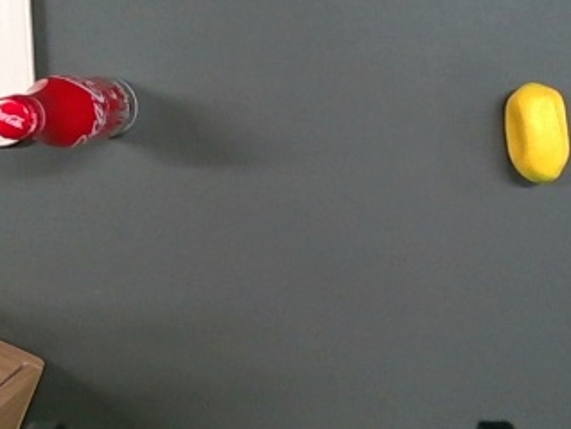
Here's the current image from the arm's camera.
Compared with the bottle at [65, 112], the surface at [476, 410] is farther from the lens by 7.5 in.
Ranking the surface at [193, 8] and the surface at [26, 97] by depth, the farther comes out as the surface at [193, 8].
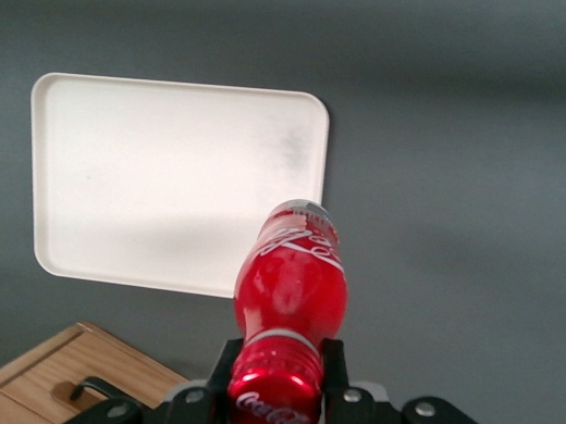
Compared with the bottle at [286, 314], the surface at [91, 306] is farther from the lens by 17.2 in.
